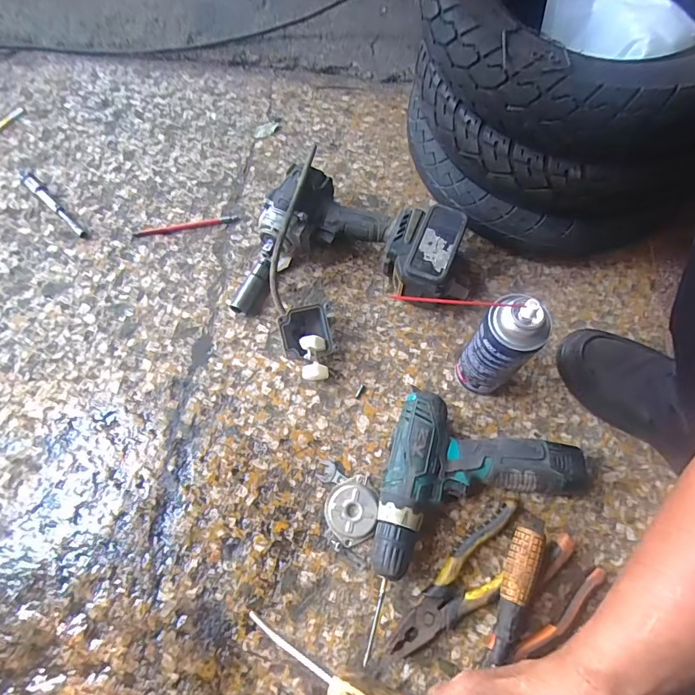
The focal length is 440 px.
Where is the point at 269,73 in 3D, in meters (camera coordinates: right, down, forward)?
(-0.125, -0.440, 0.711)

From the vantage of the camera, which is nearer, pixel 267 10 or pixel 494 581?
pixel 494 581

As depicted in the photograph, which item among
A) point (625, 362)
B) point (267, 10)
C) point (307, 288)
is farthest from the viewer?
point (267, 10)

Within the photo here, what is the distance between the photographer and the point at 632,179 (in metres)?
0.462

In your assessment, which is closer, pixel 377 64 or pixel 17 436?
pixel 17 436

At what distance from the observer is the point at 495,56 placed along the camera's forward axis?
41.2 cm

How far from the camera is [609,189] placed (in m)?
0.471

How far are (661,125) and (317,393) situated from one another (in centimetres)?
43.6

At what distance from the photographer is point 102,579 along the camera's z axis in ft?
1.494

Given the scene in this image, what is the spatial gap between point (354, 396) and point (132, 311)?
30.5 centimetres

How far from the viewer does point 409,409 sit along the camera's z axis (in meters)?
0.480

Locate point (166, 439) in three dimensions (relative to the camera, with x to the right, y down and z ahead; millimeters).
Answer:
(-207, 106, 509)

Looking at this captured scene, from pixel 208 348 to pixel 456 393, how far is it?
30.8 centimetres

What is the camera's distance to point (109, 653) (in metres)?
0.430

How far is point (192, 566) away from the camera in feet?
1.513

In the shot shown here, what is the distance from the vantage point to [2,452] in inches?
19.71

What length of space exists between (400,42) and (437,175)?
0.283 metres

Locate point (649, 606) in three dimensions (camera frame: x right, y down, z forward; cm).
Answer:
(17.5, 15.0, 25.7)

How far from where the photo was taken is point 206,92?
0.704 metres

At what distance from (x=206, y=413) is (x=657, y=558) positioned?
1.432 ft

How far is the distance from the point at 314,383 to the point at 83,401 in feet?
0.892

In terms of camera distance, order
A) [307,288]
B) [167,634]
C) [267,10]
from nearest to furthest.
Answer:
1. [167,634]
2. [307,288]
3. [267,10]
